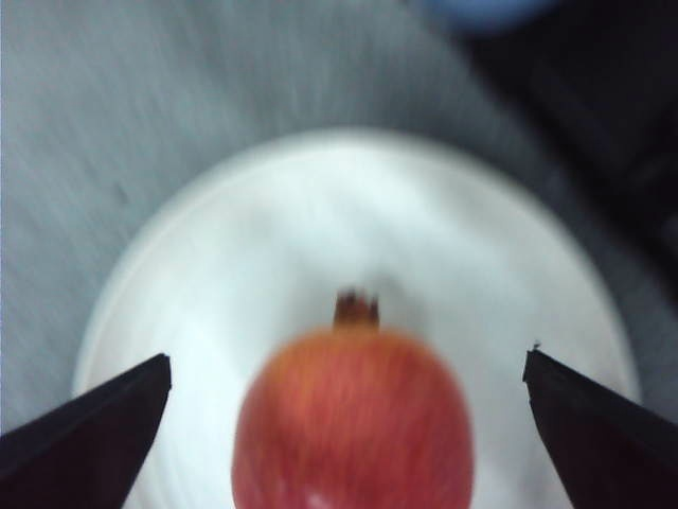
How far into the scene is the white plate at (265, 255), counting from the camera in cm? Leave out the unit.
19.7
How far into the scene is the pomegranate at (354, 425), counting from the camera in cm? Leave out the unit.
12.1
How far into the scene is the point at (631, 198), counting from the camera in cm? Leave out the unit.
17.8
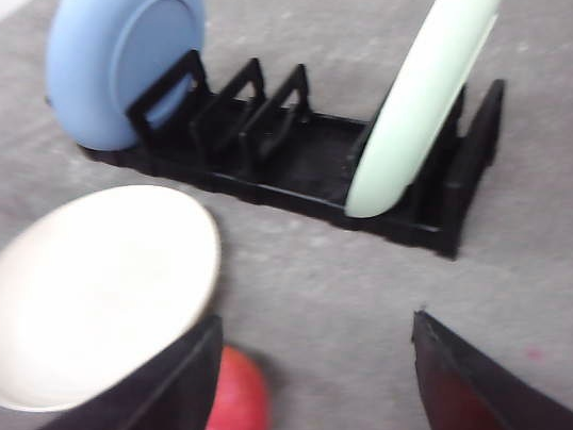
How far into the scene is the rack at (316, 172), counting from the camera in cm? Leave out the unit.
43.4
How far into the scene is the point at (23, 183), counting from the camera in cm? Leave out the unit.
52.8
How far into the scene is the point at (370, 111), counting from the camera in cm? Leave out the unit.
48.2
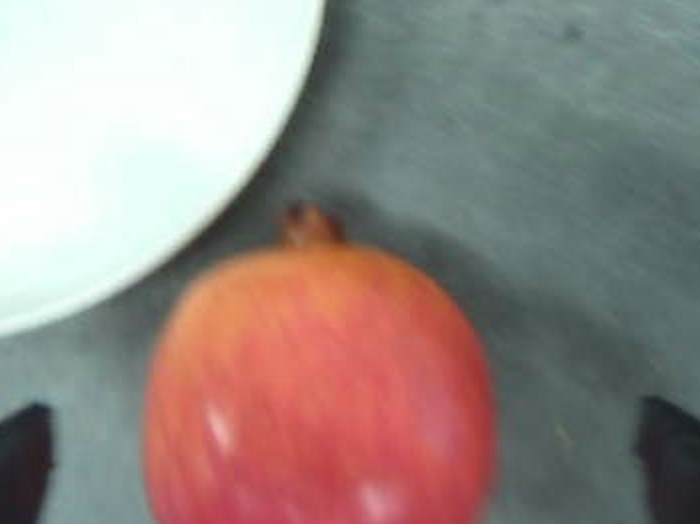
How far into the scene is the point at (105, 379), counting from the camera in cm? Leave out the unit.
24.5
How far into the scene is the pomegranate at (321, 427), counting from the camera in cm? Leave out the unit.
16.5
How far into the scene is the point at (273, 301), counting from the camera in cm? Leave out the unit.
17.6
